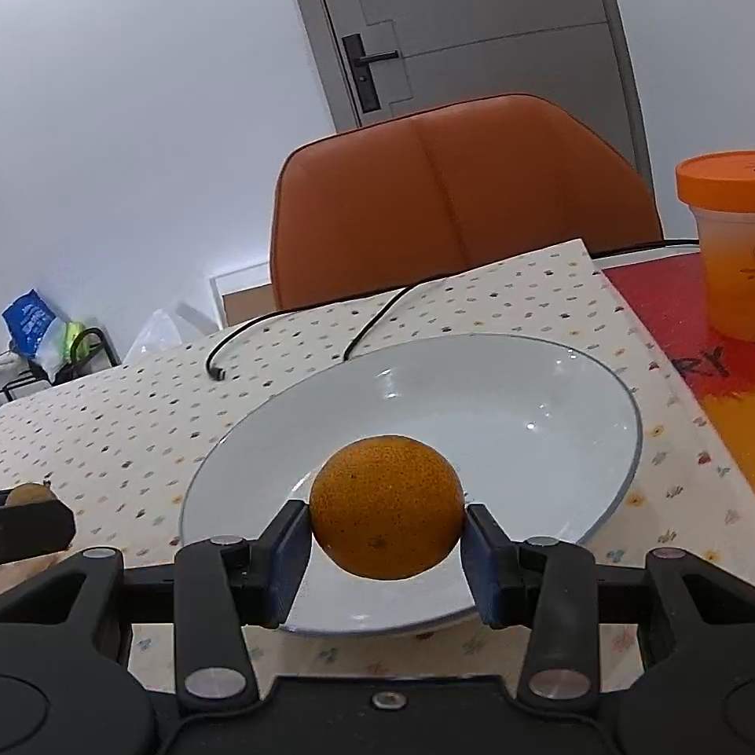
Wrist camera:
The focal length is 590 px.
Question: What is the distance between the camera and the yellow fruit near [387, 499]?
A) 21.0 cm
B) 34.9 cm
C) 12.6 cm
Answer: C) 12.6 cm

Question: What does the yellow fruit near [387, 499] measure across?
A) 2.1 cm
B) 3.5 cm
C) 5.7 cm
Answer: B) 3.5 cm

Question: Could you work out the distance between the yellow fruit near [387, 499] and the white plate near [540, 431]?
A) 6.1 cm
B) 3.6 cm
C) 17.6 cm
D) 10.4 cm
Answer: C) 17.6 cm

